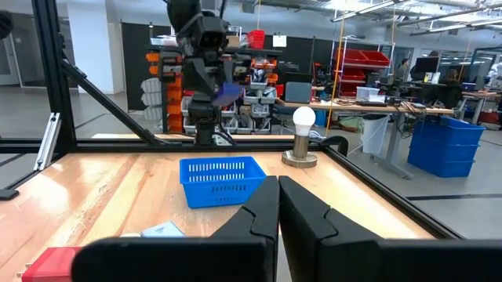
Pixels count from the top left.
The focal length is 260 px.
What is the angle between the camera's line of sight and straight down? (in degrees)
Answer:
72 deg
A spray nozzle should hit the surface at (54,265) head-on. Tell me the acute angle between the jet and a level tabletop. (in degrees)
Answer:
90 deg
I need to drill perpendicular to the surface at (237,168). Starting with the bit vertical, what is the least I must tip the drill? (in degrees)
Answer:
70 deg
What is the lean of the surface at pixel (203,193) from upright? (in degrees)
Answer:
7 deg
